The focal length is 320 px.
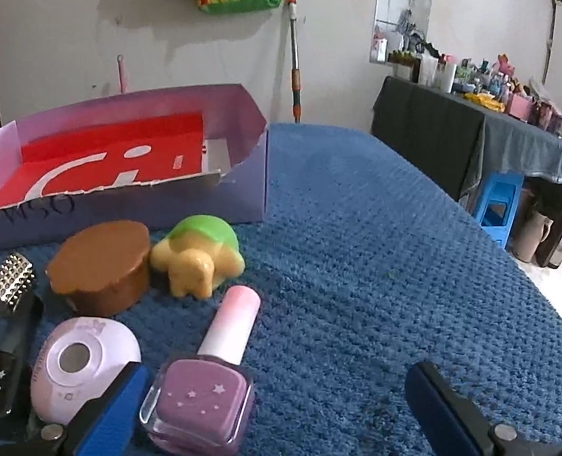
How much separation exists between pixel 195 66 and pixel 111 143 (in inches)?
41.06

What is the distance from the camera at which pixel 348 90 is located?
4.573 ft

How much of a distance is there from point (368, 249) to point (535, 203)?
1985 mm

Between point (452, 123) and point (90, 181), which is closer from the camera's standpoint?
point (90, 181)

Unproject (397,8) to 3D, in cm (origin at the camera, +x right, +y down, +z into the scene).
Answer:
(53.7, -106.0, 119.5)

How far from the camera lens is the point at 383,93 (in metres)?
1.382

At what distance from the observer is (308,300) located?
0.525ft

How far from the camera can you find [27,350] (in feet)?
0.356

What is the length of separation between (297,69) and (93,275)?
4.202 feet

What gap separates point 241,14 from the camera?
1121 mm

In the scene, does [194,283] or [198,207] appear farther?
[198,207]

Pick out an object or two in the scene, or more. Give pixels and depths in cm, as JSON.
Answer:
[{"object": "purple nail polish", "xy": [199, 401], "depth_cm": 9.2}, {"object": "green-and-yellow turtle toy", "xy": [199, 257], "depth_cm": 14.5}, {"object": "lilac round compact", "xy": [83, 370], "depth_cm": 9.1}, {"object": "brown pot", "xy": [100, 266], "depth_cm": 13.9}]

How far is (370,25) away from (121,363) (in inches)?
61.97

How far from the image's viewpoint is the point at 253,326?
14.4 centimetres

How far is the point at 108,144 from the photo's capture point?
1.155 feet

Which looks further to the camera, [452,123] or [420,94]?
[420,94]

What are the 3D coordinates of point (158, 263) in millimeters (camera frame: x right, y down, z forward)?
(-61, 17, 152)

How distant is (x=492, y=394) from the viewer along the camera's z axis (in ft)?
0.364
